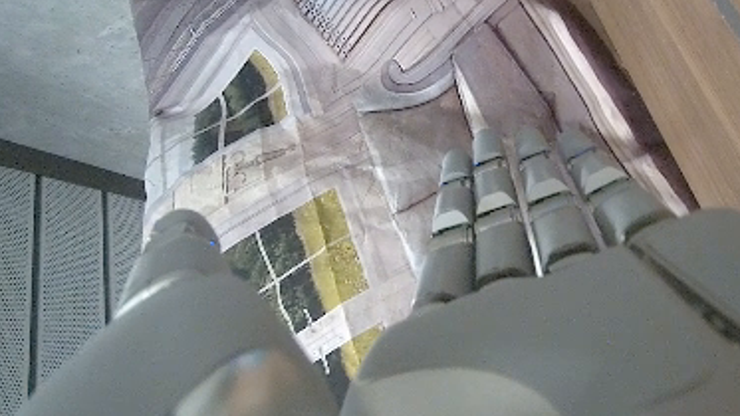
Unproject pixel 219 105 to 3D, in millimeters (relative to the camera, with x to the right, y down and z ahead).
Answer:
(-277, -183, 910)

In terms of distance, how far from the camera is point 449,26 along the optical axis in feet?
2.13

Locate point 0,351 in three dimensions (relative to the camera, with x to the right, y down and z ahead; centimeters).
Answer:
(-90.4, 32.6, 134.4)

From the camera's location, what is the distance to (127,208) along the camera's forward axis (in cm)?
175.3

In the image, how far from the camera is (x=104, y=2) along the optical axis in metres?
1.17

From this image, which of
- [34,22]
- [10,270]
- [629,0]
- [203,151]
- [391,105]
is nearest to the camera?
[629,0]

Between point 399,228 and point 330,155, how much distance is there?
17.1 centimetres

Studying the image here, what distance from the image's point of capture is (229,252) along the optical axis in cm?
70.0

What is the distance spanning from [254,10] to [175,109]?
0.26 m

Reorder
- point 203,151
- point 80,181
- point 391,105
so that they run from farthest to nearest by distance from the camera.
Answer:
point 80,181, point 203,151, point 391,105

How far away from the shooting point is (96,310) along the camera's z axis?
1569 millimetres

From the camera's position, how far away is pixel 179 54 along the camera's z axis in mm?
930

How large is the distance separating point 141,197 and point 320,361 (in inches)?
55.87

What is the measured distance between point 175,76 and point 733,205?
942 millimetres

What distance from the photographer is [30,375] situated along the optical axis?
4.522 ft

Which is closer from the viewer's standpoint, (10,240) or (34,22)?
(34,22)

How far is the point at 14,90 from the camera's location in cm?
135.4

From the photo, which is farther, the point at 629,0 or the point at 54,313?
the point at 54,313

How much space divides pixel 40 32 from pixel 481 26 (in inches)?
43.82

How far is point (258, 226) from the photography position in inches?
27.12

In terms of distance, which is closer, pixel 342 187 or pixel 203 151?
pixel 342 187

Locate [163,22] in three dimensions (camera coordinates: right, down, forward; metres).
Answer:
(-0.409, -0.353, 0.985)

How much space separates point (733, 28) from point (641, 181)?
27.5 cm
